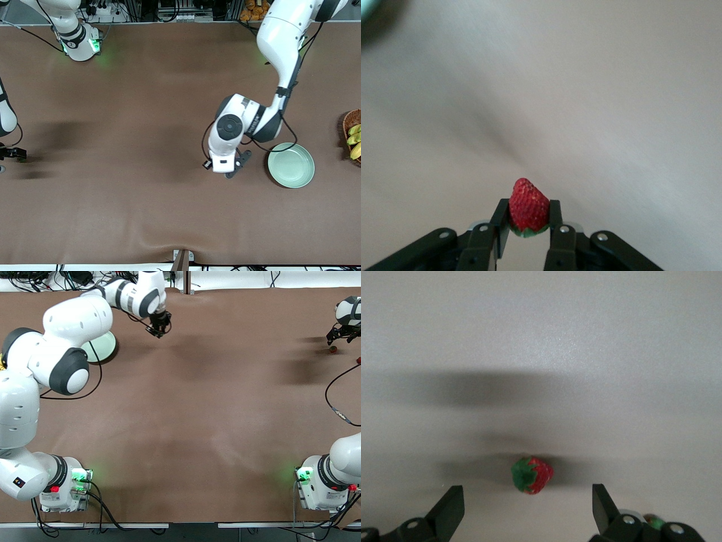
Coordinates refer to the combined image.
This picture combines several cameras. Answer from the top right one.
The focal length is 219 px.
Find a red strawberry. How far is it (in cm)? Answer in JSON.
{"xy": [527, 201], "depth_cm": 14.1}
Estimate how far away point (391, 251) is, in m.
0.266
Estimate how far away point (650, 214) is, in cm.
25.5
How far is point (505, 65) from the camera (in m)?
0.232
